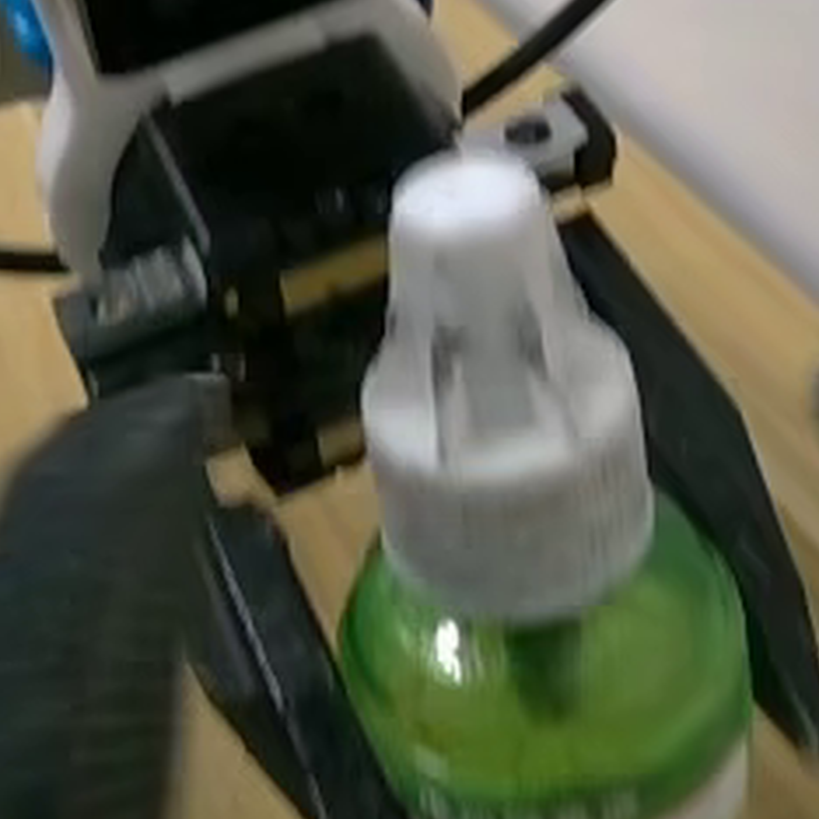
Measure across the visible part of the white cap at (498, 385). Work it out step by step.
True size ≈ 2.5 cm
Opposite edges: (365, 402), (633, 369)
Apparent size = √((633 − 365)² + (402 − 369)²) = 270 px
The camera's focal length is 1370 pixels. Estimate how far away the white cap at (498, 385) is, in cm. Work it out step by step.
Distance from the camera = focal length × true size / apparent size = 1370 × 2.5 / 270 = 12.7 cm
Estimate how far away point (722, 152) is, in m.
0.460
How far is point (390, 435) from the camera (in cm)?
12.6
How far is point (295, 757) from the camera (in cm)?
14.3
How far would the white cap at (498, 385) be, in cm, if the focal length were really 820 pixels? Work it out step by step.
Distance from the camera = focal length × true size / apparent size = 820 × 2.5 / 270 = 7.6 cm
